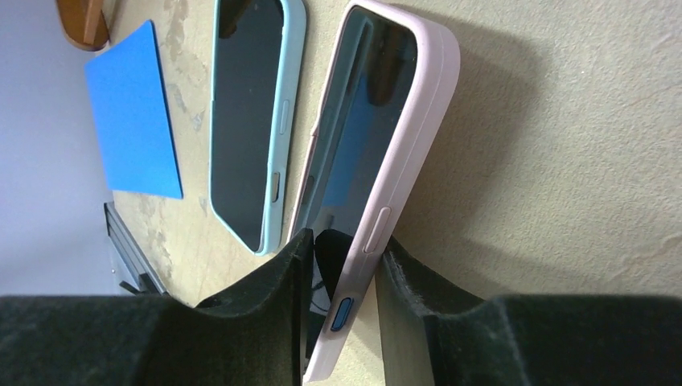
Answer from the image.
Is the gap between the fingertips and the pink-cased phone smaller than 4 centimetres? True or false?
false
